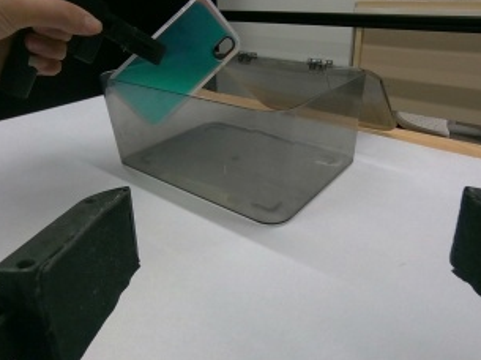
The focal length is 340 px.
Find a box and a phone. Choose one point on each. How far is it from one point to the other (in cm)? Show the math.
Box: at (248, 142), depth ≈ 25.3 cm
Phone: at (197, 35), depth ≈ 37.7 cm
Offset in the image plane ≈ 14.4 cm
Depth offset = 37.7 - 25.3 = 12.4 cm
Total distance = √(offset in the image plane² + depth offset²) = √(14.4² + 12.4²) = 19.0 cm
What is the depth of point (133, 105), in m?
0.323
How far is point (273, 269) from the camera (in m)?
0.239
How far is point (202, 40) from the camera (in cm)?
38.0
